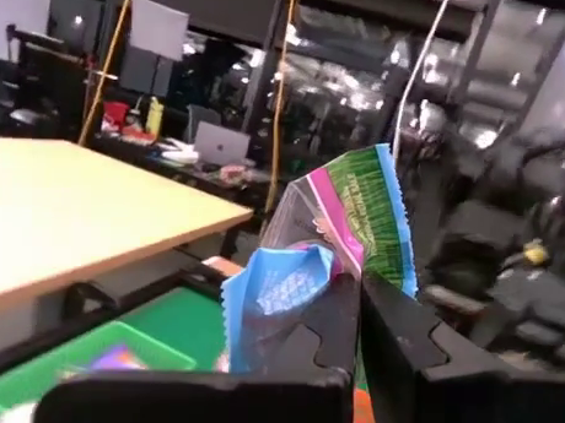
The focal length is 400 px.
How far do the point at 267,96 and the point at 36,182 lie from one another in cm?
288.6

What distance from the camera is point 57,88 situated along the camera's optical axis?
2.152 meters

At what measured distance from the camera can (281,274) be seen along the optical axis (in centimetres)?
9.9

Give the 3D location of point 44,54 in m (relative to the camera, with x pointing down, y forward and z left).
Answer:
(-0.813, 2.141, 1.225)

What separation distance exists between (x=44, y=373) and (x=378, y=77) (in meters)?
3.522

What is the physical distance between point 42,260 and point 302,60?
3.375 meters

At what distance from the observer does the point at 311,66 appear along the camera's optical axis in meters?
3.609

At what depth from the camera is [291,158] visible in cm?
379.1

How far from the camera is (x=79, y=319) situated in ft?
1.720

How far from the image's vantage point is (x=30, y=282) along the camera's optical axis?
559 millimetres

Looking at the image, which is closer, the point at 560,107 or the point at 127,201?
the point at 127,201

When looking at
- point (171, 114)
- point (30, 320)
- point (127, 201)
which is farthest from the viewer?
point (171, 114)

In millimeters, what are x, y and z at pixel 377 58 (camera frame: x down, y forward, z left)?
(-1341, 3431, -836)

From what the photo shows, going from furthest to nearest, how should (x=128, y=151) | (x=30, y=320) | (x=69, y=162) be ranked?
(x=128, y=151), (x=69, y=162), (x=30, y=320)

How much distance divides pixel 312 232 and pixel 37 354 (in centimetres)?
47.6

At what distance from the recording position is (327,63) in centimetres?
356.8

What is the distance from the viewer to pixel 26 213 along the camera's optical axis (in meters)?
0.760

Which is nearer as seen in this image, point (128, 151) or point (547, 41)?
point (128, 151)

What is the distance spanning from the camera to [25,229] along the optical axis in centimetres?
70.0

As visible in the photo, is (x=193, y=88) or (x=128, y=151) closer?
(x=128, y=151)

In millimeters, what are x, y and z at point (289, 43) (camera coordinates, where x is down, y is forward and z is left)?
(-1524, 3617, -68)

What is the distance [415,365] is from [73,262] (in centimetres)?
67.9

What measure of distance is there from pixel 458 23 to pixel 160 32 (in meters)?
2.361
